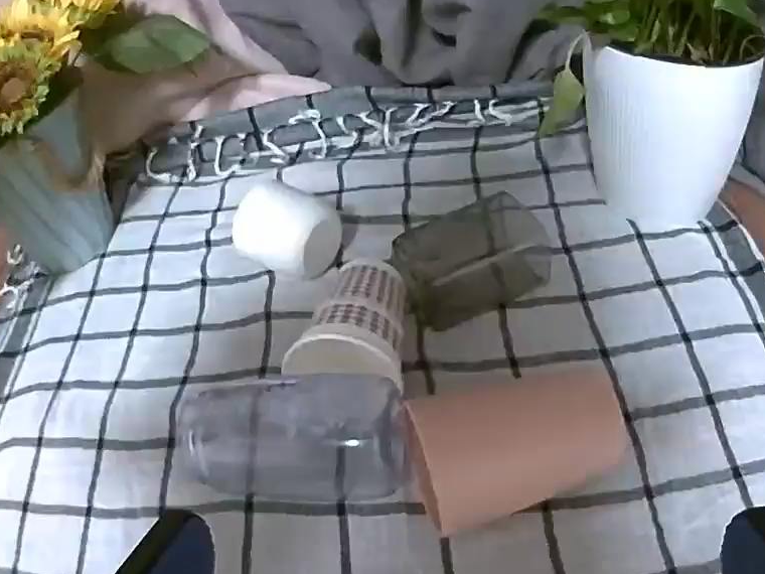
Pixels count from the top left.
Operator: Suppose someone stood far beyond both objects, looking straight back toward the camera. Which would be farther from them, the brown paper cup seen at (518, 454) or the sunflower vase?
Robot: the brown paper cup
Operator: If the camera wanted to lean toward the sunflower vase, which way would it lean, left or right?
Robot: left
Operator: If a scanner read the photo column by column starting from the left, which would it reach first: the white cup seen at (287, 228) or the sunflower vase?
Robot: the sunflower vase
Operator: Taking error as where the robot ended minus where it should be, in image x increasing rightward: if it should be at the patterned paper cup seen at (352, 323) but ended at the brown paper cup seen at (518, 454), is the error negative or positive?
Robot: positive
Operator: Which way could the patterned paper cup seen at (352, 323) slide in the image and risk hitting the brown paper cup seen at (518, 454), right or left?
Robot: right
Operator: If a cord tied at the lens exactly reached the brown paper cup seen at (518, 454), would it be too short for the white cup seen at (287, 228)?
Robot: yes
